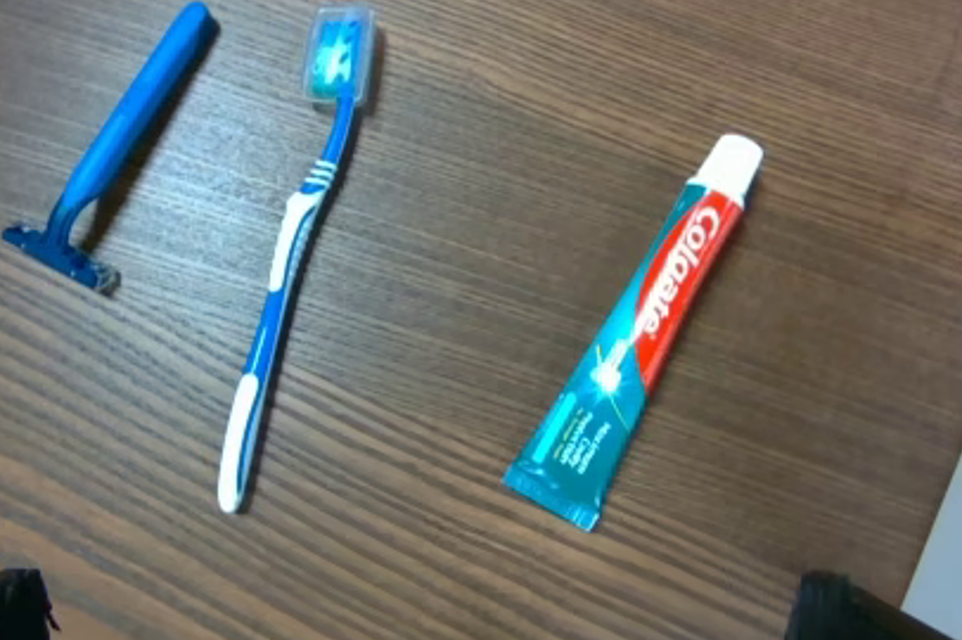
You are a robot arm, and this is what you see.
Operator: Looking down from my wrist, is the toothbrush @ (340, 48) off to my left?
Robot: yes
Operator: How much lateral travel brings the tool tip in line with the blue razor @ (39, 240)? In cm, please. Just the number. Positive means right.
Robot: -13.9
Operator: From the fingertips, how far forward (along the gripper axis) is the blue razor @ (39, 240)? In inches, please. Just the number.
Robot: 7.6
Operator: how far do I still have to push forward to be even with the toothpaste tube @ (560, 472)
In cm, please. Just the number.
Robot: 14.6
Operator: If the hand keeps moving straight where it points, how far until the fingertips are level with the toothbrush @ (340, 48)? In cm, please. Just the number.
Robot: 21.8
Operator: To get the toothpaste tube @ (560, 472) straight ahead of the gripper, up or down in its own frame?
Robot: down
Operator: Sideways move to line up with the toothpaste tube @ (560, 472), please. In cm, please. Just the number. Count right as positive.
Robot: +4.8
